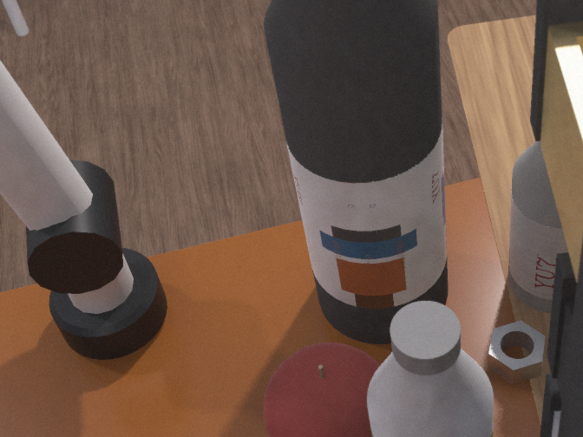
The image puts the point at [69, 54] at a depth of 214.1 cm.
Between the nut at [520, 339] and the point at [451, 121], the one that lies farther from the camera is the point at [451, 121].
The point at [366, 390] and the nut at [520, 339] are 12.7 cm apart.
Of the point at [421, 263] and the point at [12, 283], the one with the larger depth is the point at [12, 283].
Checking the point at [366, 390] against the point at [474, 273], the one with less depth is the point at [366, 390].
